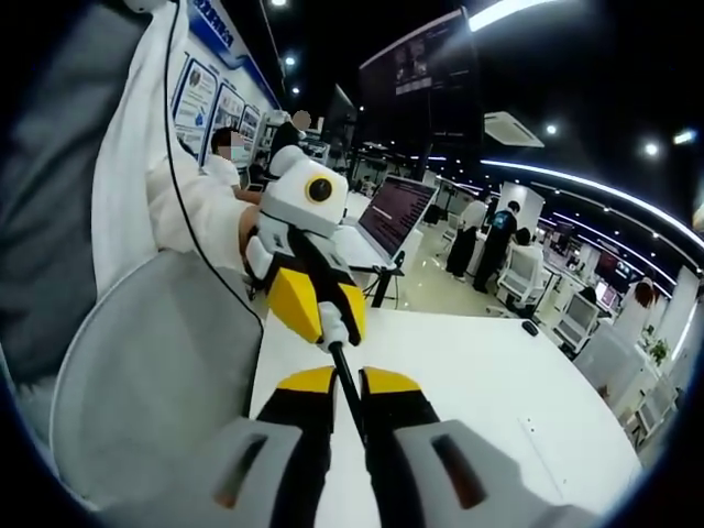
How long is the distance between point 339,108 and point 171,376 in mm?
1398

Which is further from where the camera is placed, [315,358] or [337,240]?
[337,240]

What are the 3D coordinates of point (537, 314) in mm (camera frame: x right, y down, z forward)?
(3067, 791, 2875)

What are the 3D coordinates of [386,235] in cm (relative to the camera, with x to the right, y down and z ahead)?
(10.2, -8.9, 67.4)

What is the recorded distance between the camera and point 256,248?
162 millimetres

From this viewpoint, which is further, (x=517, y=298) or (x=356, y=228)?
(x=517, y=298)

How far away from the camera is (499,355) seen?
1.946 ft

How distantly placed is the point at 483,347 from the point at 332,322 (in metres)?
0.693

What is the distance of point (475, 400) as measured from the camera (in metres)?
0.412

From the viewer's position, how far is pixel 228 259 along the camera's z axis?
24.9 centimetres

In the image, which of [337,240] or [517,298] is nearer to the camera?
[337,240]

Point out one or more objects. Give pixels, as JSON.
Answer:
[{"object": "cable", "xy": [347, 384]}]

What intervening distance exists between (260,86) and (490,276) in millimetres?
4521

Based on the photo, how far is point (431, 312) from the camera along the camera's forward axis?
2.340 meters

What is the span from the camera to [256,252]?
0.523 feet

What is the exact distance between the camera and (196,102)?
1256mm

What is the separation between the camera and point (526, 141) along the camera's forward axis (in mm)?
2223

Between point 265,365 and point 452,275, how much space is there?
3.713m
